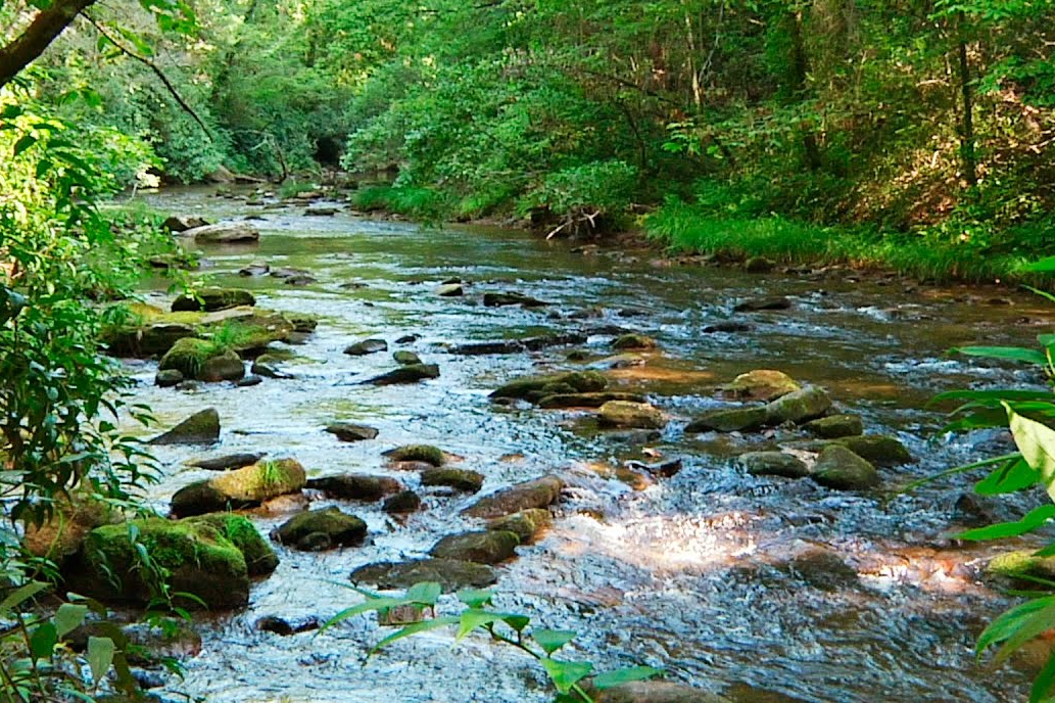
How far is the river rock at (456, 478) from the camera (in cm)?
635.5
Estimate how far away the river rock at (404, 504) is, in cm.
599.6
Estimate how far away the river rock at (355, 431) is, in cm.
744.9
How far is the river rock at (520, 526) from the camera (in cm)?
564.5
